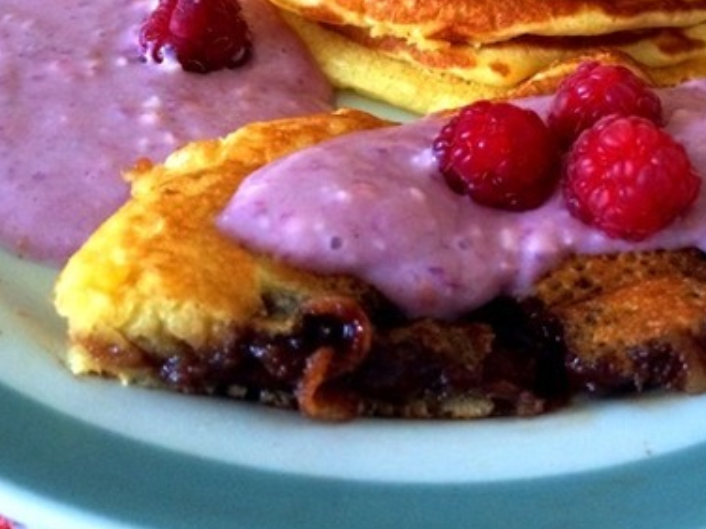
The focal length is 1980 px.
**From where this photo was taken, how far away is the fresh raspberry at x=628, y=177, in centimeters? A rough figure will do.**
26 centimeters.

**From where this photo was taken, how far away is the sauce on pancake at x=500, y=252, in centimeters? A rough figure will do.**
26 centimeters.

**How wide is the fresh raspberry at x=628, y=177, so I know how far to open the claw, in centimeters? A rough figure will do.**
2 centimeters.

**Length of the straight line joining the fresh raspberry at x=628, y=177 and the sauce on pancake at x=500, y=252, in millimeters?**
19 millimeters.

